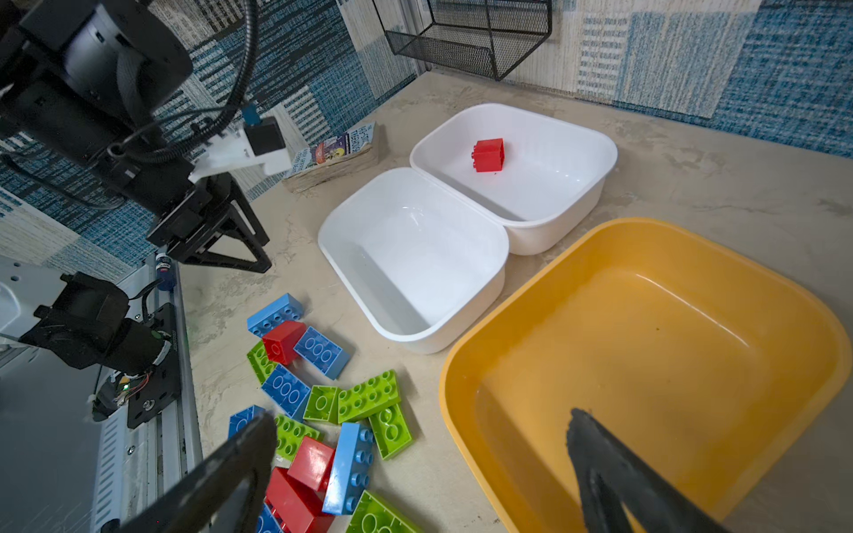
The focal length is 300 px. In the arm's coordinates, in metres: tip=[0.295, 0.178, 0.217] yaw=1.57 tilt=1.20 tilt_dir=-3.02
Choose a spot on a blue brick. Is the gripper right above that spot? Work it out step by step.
Blue brick: at (353, 454)
Spot straight below the gripper: (480, 487)
Error right in the picture ≈ -0.112 m
Error up in the picture ≈ 0.031 m
Picture right, in the arm's axes = (cos(yaw), sin(yaw)) = (cos(1.57), sin(1.57)) = (0.001, 1.000)
Picture up, in the arm's axes = (-sin(yaw), cos(yaw)) = (-1.000, 0.001)
Move = error right × picture right + error up × picture up = -0.112 × (0.001, 1.000) + 0.031 × (-1.000, 0.001) = (-0.031, -0.112) m
New position = tip + move = (0.295, 0.178) + (-0.031, -0.112) = (0.264, 0.066) m
Length of the move = √((-0.031)² + (-0.112)²) = 0.116 m
Lined up (within 0.02 m)? 0.116 ≥ 0.02, so no
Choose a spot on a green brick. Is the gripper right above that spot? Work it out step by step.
Green brick: at (374, 395)
Spot straight below the gripper: (480, 487)
Error right in the picture ≈ -0.099 m
Error up in the picture ≈ 0.079 m
Picture right, in the arm's axes = (cos(yaw), sin(yaw)) = (cos(1.57), sin(1.57)) = (0.001, 1.000)
Picture up, in the arm's axes = (-sin(yaw), cos(yaw)) = (-1.000, 0.001)
Move = error right × picture right + error up × picture up = -0.099 × (0.001, 1.000) + 0.079 × (-1.000, 0.001) = (-0.079, -0.099) m
New position = tip + move = (0.295, 0.178) + (-0.079, -0.099) = (0.216, 0.079) m
Length of the move = √((-0.079)² + (-0.099)²) = 0.127 m
Lined up (within 0.02 m)? 0.127 ≥ 0.02, so no
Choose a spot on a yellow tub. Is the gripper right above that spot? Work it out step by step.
Yellow tub: at (653, 332)
Spot straight below the gripper: (480, 487)
Error right in the picture ≈ 0.161 m
Error up in the picture ≈ 0.105 m
Picture right, in the arm's axes = (cos(yaw), sin(yaw)) = (cos(1.57), sin(1.57)) = (0.001, 1.000)
Picture up, in the arm's axes = (-sin(yaw), cos(yaw)) = (-1.000, 0.001)
Move = error right × picture right + error up × picture up = 0.161 × (0.001, 1.000) + 0.105 × (-1.000, 0.001) = (-0.105, 0.161) m
New position = tip + move = (0.295, 0.178) + (-0.105, 0.161) = (0.190, 0.339) m
Length of the move = √((-0.105)² + 0.161²) = 0.192 m
Lined up (within 0.02 m)? 0.192 ≥ 0.02, so no
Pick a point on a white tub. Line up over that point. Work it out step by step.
White tub: at (543, 193)
Spot straight below the gripper: (480, 487)
Error right in the picture ≈ 0.119 m
Error up in the picture ≈ 0.301 m
Picture right, in the arm's axes = (cos(yaw), sin(yaw)) = (cos(1.57), sin(1.57)) = (0.001, 1.000)
Picture up, in the arm's axes = (-sin(yaw), cos(yaw)) = (-1.000, 0.001)
Move = error right × picture right + error up × picture up = 0.119 × (0.001, 1.000) + 0.301 × (-1.000, 0.001) = (-0.301, 0.119) m
New position = tip + move = (0.295, 0.178) + (-0.301, 0.119) = (-0.006, 0.297) m
Length of the move = √((-0.301)² + 0.119²) = 0.324 m
Already lined up (within 0.02 m)? 0.324 ≥ 0.02, so no
